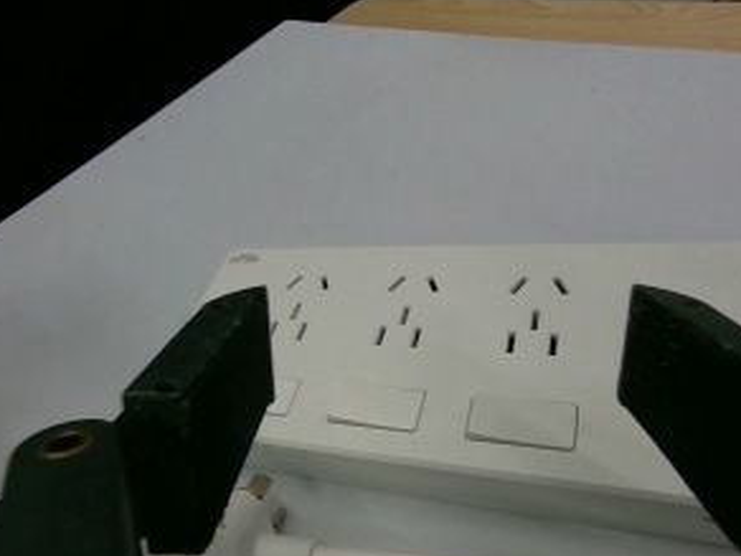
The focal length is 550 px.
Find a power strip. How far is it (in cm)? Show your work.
Location: (447, 344)
Edges: (521, 247), (524, 511)
Size in pixels = √((524 - 521)² + (511 - 247)²) = 264 px
True size ≈ 8.6 cm
Distance from the camera = focal length · true size / size in pixels = 550 · 8.6 / 264 = 17.9 cm
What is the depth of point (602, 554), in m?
0.15
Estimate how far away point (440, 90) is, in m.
0.34
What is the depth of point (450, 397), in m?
0.16
